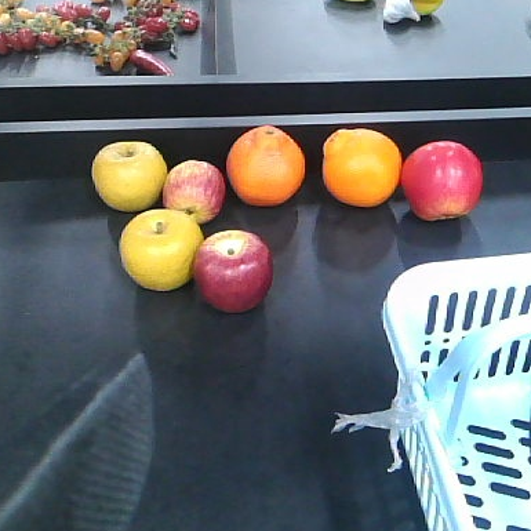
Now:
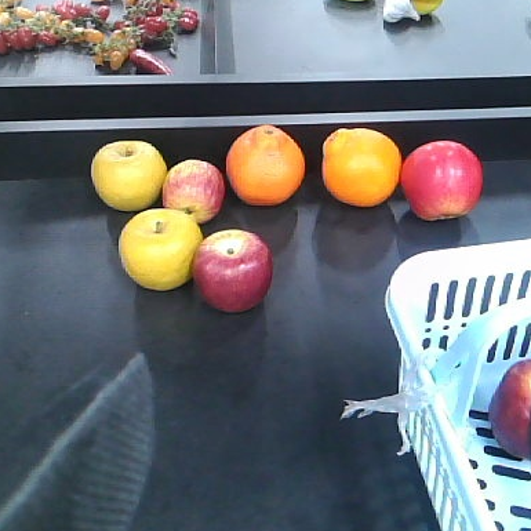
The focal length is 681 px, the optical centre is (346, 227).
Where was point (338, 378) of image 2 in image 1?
[338, 379]
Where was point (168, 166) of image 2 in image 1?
[169, 166]
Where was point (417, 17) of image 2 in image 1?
[417, 17]
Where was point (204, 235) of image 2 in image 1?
[205, 235]
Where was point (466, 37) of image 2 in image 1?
[467, 38]
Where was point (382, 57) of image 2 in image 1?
[383, 57]
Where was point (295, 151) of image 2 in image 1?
[296, 151]
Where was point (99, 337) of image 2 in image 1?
[100, 337]
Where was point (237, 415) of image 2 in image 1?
[238, 416]
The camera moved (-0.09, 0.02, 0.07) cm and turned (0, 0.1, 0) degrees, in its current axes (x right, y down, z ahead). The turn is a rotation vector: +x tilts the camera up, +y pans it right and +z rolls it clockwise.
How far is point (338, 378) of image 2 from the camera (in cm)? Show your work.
Same point in image 1: (338, 379)
Lens distortion: small
Without the rotation = (338, 379) rotated by (0, -0.1, 0) degrees = (337, 379)
Parallax in x = 337 − 338 = -1 px, too small to triangulate
Depth ≈ 62.3 cm
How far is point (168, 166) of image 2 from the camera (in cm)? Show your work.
Same point in image 1: (169, 166)
Lens distortion: small
Without the rotation = (169, 166) rotated by (0, -0.1, 0) degrees = (168, 166)
Parallax in x = 168 − 168 = 0 px, too small to triangulate
Depth ≈ 84.4 cm
